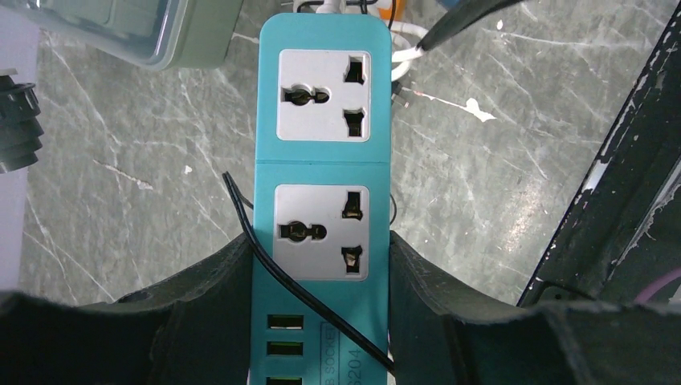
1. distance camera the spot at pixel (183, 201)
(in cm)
about 46.7 centimeters
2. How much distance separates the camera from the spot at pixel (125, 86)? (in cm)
about 45.6 centimeters
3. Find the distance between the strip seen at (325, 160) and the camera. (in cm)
about 12.4 centimeters
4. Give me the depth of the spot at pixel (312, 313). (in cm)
about 12.3 centimeters
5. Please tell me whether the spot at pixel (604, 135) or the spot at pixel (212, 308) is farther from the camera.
the spot at pixel (604, 135)
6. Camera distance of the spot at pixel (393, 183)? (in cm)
about 39.3 centimeters
